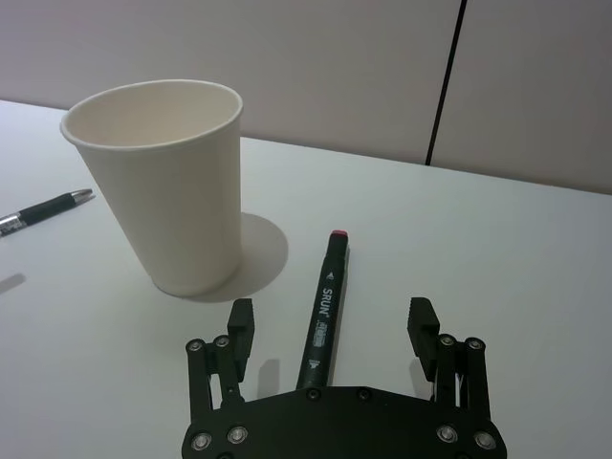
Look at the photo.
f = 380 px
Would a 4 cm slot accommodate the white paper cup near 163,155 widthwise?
no
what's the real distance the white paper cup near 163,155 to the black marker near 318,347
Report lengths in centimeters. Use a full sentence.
The Euclidean distance from the white paper cup near 163,155 to the black marker near 318,347 measures 12.2 cm.
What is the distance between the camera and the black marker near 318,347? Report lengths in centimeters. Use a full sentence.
The camera depth at the black marker near 318,347 is 19.6 cm.
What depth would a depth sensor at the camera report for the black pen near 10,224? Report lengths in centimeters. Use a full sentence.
The z-distance from the camera to the black pen near 10,224 is 28.6 cm.
